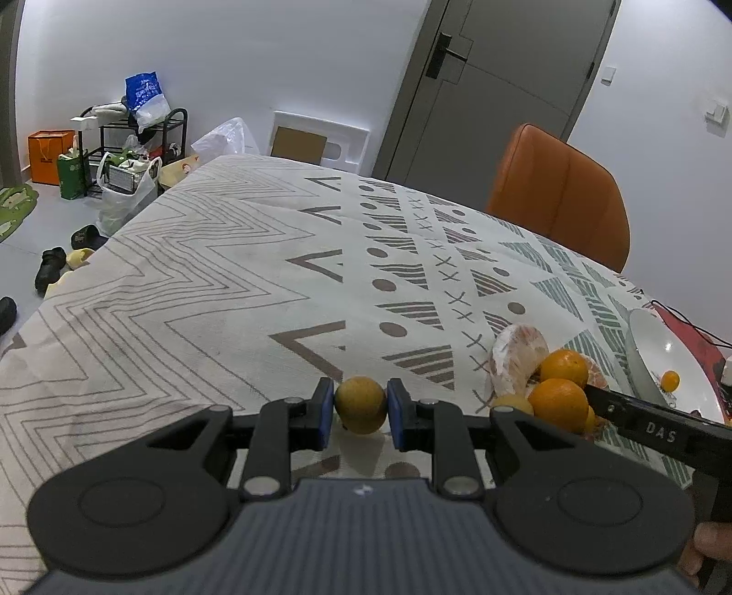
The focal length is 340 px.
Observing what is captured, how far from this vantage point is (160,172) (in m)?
1.255

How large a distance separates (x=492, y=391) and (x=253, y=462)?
0.179m

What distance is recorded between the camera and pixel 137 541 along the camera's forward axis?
0.037m

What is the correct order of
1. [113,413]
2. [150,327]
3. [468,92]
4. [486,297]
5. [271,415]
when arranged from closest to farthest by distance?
[271,415] < [113,413] < [150,327] < [486,297] < [468,92]

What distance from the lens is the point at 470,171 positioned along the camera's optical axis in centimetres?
154.2

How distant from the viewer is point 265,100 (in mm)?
1342

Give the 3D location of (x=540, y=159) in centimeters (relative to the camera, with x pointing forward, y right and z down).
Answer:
(61.5, 38.7, -31.7)

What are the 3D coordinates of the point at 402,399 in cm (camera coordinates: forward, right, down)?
(11.8, 1.4, 3.4)

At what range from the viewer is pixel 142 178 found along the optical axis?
3.740 feet

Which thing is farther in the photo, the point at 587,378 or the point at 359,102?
the point at 359,102

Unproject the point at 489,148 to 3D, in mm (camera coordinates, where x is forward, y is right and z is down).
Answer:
(1459, 621, -769)

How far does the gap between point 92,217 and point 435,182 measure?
177.0 cm

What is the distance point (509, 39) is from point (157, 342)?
5.694 feet

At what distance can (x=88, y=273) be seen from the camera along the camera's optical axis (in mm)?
179

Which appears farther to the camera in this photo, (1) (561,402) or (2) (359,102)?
(2) (359,102)

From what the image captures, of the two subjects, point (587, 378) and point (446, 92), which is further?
point (446, 92)

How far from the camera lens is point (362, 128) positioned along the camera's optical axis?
142.9 centimetres

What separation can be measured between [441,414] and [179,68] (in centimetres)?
186.3

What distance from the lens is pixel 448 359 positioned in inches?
8.30

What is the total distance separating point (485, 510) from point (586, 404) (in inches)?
6.99

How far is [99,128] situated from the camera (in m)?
1.224

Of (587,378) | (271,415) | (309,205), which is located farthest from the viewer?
(309,205)

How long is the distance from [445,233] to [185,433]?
1.095 ft
